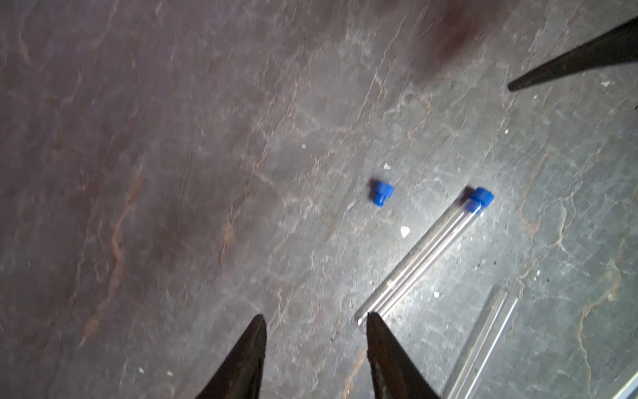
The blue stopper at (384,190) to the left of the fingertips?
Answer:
Nope
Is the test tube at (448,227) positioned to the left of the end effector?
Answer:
Nope
